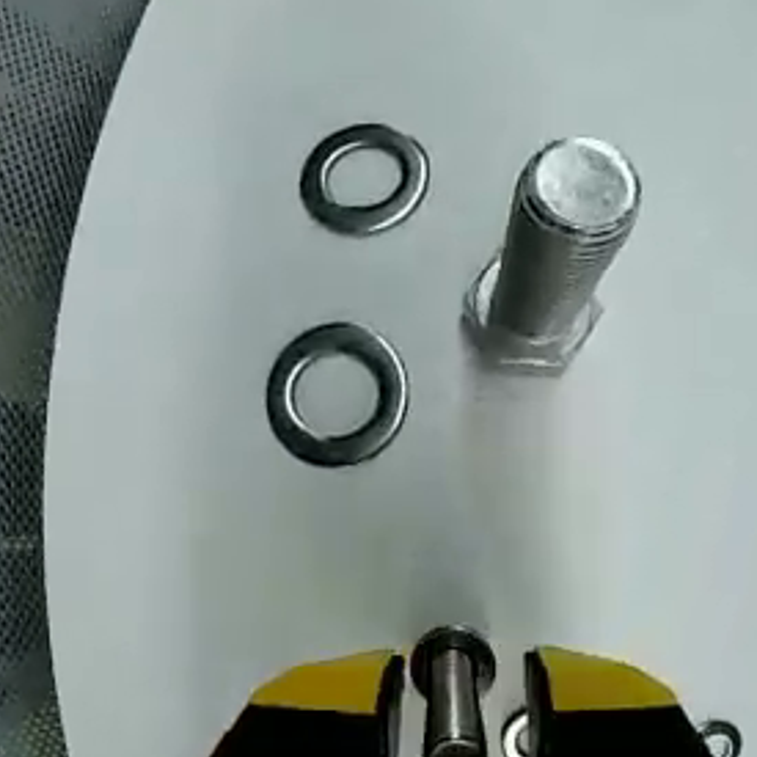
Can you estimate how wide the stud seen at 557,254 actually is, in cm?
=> About 2 cm
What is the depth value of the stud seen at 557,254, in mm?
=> About 88 mm
